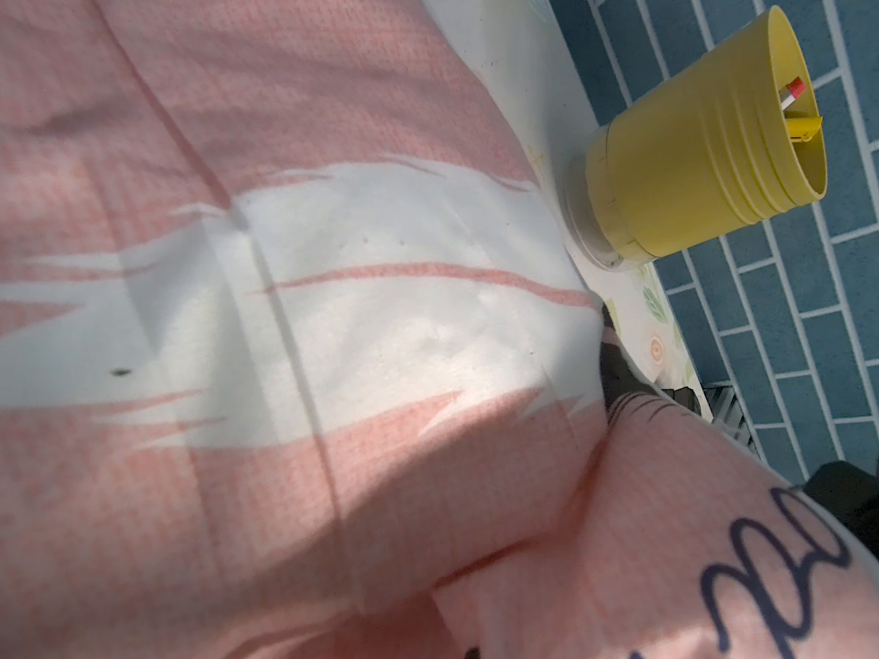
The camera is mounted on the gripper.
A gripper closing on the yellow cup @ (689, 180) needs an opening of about eleven centimetres.
